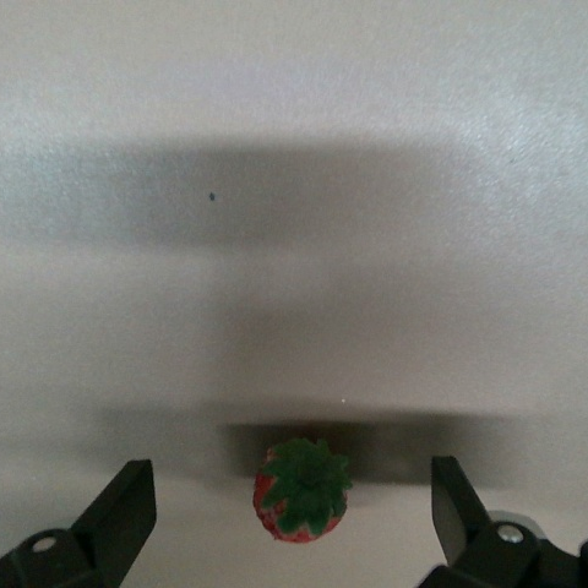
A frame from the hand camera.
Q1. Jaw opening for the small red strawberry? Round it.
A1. around 3 centimeters

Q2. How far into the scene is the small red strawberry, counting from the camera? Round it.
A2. around 15 centimeters

